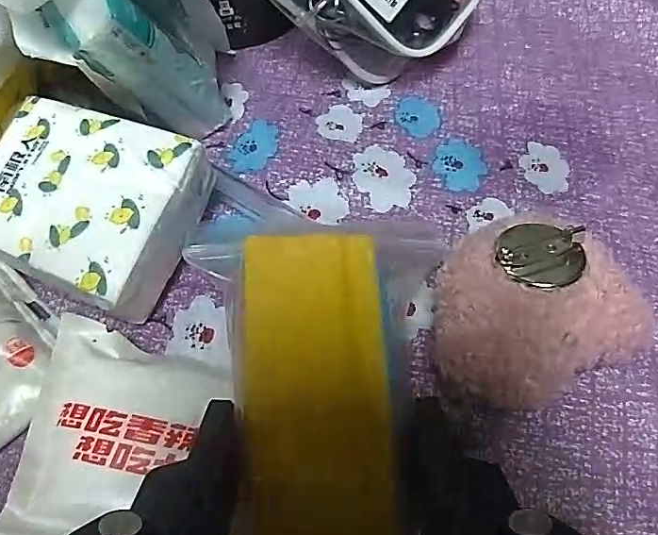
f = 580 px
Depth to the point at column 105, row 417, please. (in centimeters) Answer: 13.2 cm
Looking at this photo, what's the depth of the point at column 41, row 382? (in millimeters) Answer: 140 mm
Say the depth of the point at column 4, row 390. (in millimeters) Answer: 139 mm
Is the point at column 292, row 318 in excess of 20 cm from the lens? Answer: No
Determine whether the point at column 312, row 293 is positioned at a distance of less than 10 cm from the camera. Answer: No
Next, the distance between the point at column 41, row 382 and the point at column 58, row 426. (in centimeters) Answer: 1.6 cm
